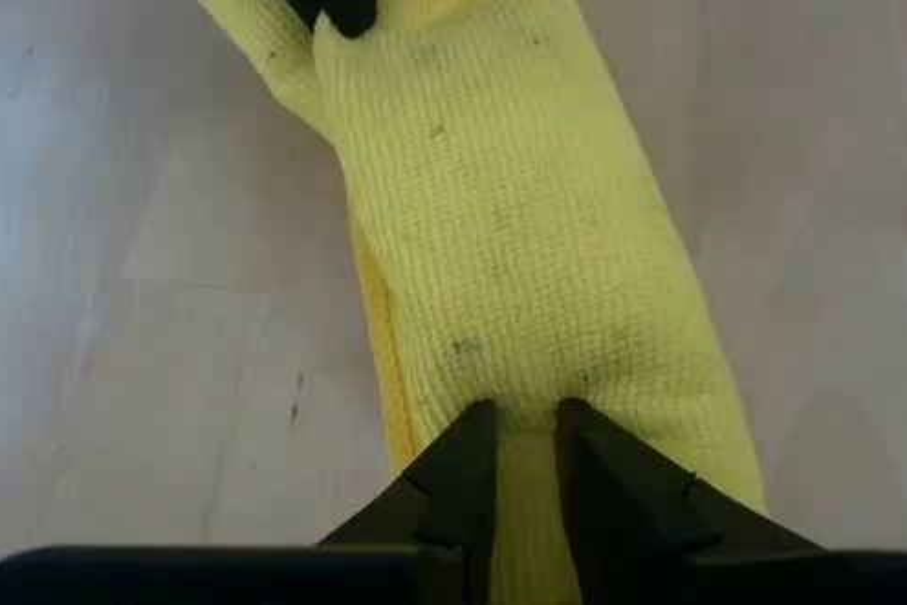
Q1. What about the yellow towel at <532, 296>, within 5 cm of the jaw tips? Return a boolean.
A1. True

